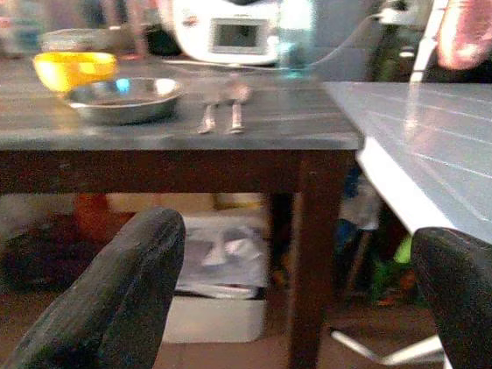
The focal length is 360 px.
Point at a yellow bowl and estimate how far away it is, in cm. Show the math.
Position in the image: (62, 70)
Edge pixels: (37, 71), (115, 71)
Span in pixels = 115 - 37 = 78 px
Real span ≈ 11.5 cm
Depth = focal length * real span / span in pixels = 360 * 11.5 / 78 = 53.1 cm
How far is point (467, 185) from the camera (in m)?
0.328
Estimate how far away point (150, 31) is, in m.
0.884
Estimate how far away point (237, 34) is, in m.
0.763
